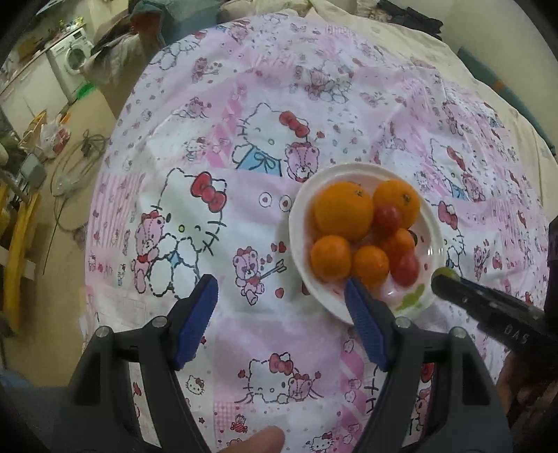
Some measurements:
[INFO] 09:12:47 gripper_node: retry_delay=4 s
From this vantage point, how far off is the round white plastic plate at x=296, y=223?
21.0cm
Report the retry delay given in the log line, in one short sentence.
The retry delay is 4 s.
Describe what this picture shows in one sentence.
A black gripper points towards a dish of orange and red fruit on a surface covered with a cartoon-cat printed cloth, with another black device reaching in from the right.
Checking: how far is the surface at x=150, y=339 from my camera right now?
6.1cm
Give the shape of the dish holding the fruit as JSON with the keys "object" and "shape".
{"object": "dish", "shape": "round"}
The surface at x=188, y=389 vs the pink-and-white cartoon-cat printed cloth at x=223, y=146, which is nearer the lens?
the surface at x=188, y=389
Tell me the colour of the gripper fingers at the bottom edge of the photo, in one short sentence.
The gripper fingers are black.
